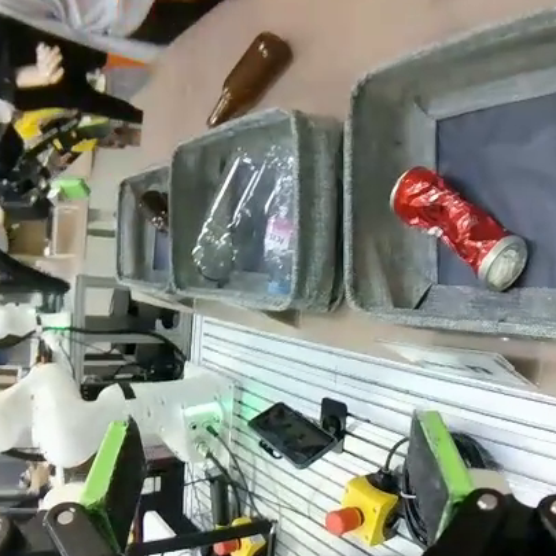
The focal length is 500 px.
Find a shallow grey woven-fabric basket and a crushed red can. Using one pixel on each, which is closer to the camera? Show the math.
Shallow grey woven-fabric basket: pixel (312, 136), depth: about 50.2 cm
Crushed red can: pixel (431, 206), depth: about 39.8 cm
Compare the depths: 39.8 < 50.2
Closer: crushed red can
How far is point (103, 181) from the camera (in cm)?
238.5
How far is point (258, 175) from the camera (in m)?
0.672
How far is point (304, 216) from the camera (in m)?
0.500
